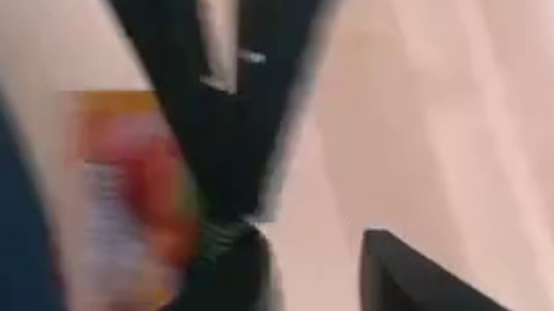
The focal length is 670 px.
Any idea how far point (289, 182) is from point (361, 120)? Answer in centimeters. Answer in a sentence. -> The actual distance between point (289, 182) and point (361, 120) is close to 4.1 cm.
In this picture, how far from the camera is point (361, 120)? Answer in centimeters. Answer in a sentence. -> Point (361, 120) lies at roughly 25.8 cm from the camera.
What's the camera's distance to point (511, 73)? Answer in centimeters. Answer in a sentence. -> Point (511, 73) lies at roughly 29.5 cm from the camera.
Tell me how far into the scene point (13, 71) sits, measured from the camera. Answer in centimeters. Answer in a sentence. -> Point (13, 71) has a depth from the camera of 21.1 cm.
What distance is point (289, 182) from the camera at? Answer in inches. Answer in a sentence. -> The range from the camera to point (289, 182) is 9.4 in.
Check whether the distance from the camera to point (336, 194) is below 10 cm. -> no
